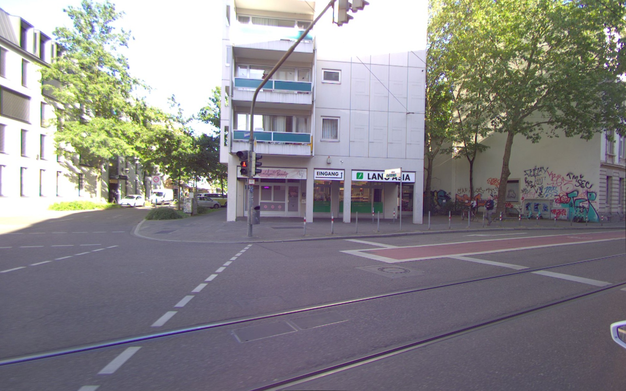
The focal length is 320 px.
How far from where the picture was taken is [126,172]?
49.0 meters

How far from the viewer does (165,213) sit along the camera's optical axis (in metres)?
20.2

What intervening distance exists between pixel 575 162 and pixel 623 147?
246 inches

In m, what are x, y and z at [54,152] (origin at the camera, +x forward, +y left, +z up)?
(30.86, 25.03, 4.25)

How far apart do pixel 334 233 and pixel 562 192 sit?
76.4 feet

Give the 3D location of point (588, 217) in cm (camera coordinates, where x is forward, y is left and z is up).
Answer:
(2478, -2112, -144)

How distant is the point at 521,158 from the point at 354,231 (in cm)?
2296

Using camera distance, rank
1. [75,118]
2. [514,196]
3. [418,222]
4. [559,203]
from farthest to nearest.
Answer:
[75,118] > [514,196] > [559,203] > [418,222]

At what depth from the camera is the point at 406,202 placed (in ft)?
102

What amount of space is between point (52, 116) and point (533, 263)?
41804 mm

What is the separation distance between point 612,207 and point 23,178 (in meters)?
51.4

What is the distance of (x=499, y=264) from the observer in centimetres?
740

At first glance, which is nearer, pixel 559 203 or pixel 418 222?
pixel 418 222

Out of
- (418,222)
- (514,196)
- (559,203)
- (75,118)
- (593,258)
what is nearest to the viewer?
(593,258)

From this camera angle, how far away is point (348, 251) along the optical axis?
9.43m

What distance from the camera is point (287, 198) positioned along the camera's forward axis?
2355 cm

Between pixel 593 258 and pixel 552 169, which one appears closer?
pixel 593 258

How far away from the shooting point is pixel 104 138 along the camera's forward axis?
30.1m

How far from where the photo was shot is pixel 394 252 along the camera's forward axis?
29.8ft

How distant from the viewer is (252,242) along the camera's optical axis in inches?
441

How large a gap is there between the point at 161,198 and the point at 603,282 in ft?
172

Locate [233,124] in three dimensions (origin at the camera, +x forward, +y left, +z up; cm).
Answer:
(1879, 478, 412)

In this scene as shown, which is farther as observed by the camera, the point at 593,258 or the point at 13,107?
the point at 13,107
